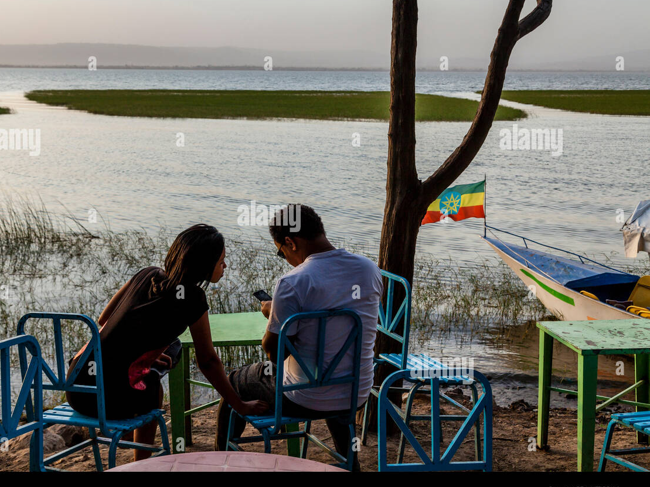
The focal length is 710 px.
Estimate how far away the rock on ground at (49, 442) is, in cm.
463.3
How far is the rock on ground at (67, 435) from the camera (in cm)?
478.5
